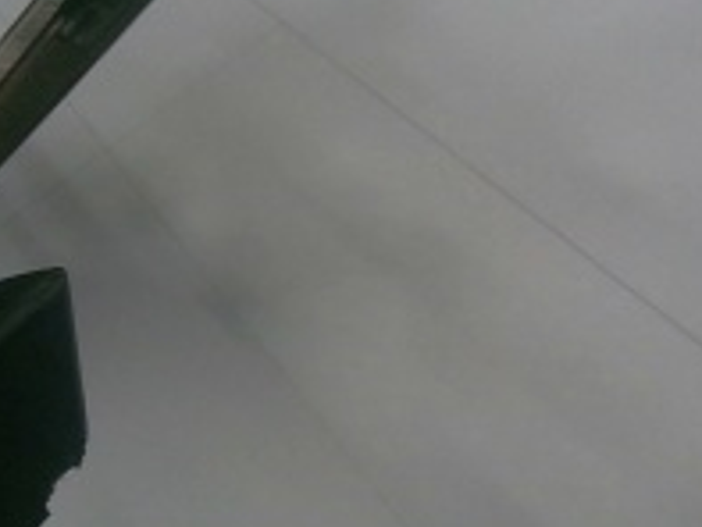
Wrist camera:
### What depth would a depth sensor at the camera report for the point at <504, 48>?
29.0 cm

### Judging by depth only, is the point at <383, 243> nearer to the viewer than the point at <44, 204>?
yep

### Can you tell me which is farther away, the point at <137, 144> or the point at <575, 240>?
the point at <137, 144>

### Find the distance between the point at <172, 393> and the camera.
25.1 cm

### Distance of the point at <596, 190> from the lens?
24.3 cm

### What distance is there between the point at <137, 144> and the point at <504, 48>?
15.3 cm

